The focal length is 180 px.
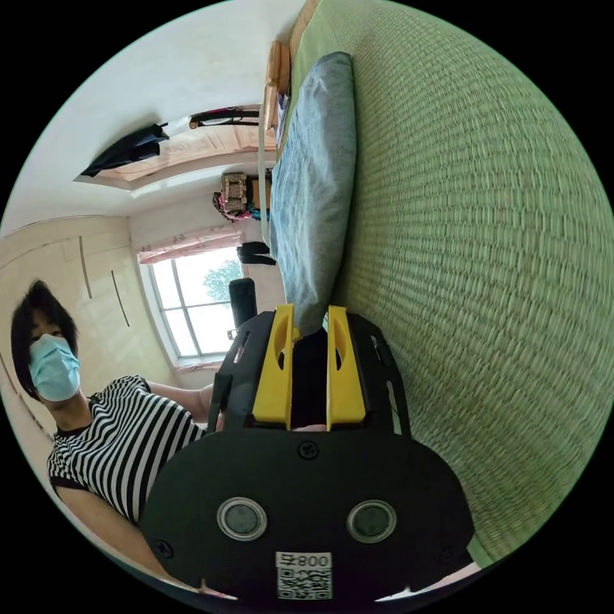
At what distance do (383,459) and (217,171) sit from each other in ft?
9.289

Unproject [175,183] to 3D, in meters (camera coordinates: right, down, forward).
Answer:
(-1.928, -1.819, 1.719)

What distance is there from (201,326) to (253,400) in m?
4.550

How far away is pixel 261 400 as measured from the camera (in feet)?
0.208

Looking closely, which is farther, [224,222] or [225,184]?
[224,222]

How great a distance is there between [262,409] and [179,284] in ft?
14.259

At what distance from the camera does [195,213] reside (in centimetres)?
260.2

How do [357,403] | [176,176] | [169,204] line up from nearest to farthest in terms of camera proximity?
1. [357,403]
2. [176,176]
3. [169,204]

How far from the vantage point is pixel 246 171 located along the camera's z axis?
6.360 ft

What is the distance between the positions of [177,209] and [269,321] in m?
3.901

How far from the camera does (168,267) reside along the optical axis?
10.128 ft

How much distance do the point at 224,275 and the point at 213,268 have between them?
283 mm

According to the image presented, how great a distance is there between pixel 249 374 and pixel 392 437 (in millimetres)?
60

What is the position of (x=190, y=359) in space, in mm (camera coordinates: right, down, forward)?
(-3129, 1231, 3990)

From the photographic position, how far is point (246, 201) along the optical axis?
207.5 cm

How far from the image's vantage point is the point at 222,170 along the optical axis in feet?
5.765

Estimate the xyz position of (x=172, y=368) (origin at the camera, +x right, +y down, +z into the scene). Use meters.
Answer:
(-3.601, 1.475, 3.725)

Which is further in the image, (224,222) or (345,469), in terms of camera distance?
(224,222)

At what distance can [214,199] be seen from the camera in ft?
7.344

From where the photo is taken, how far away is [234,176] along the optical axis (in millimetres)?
1893

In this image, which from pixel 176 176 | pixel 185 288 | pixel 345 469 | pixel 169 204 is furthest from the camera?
pixel 185 288

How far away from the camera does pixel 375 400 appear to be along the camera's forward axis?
0.213 ft

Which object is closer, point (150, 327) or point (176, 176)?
point (176, 176)
